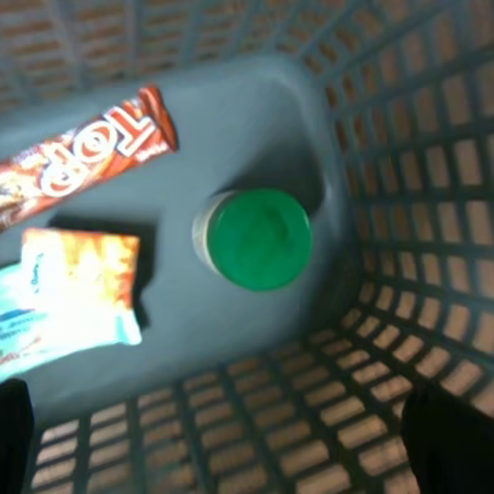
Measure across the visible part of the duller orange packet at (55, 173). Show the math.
Real size ≈ 4.1 cm
Edges: (41, 143), (67, 197)
Apparent size = √((67 - 41)² + (197 - 143)²) = 60 px
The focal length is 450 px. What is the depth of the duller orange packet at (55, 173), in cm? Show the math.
Distance = focal length × real size / apparent size = 450 × 4.1 / 60 = 30.7 cm
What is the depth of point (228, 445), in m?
0.27
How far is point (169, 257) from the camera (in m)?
0.36
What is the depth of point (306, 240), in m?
0.29
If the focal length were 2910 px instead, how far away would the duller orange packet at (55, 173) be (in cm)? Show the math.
Distance = focal length × real size / apparent size = 2910 × 4.1 / 60 = 198.8 cm
